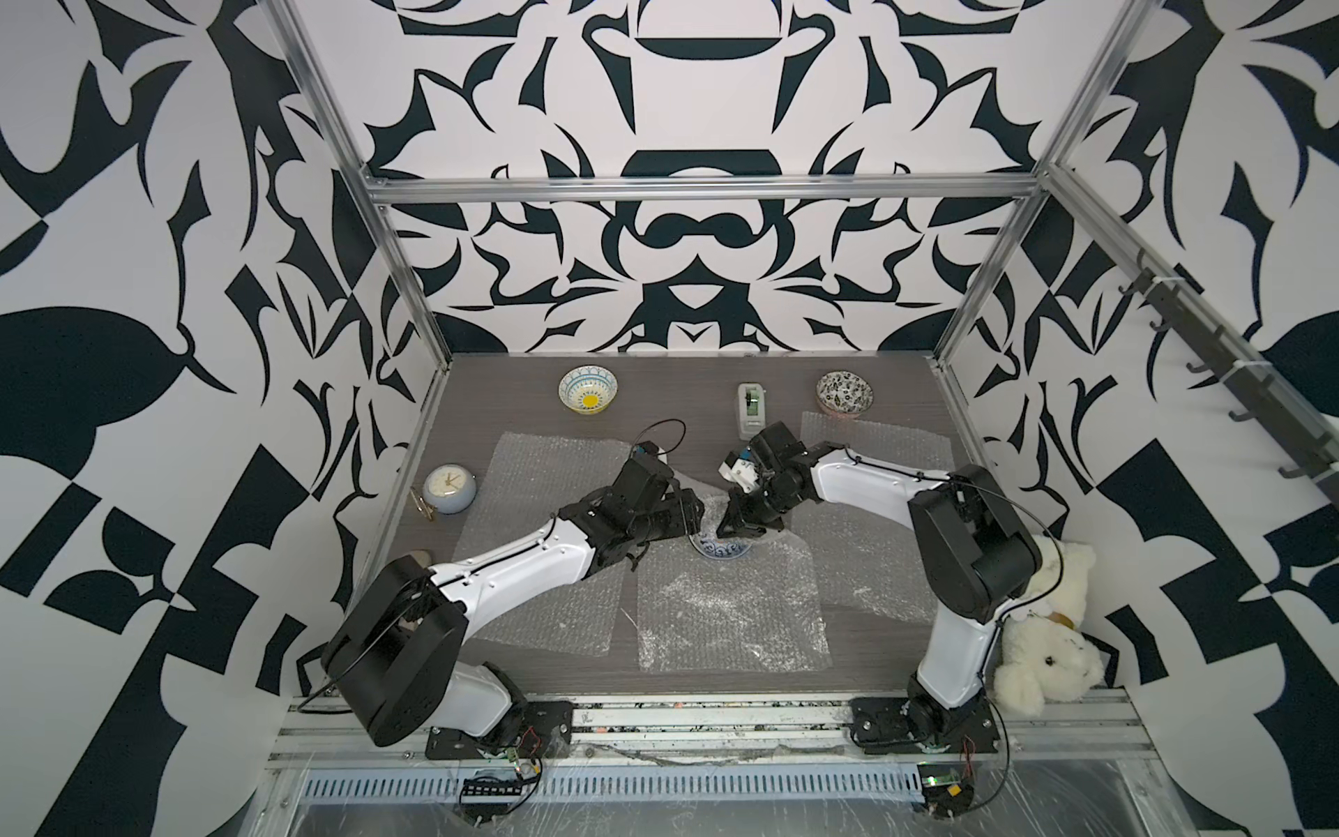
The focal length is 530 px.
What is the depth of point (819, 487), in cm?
68.8
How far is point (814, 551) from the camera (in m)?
0.920
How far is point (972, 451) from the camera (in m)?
1.090
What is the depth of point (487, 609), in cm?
47.1
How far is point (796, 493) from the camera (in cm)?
73.6
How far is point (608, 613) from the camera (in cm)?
85.5
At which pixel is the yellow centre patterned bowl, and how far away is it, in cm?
(584, 389), 114.3 cm
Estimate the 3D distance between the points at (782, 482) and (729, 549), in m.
0.228
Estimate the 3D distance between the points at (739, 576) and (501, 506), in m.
0.452
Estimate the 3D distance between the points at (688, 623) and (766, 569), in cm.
16.1
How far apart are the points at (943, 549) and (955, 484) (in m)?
0.081
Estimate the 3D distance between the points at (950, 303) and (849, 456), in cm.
69.4
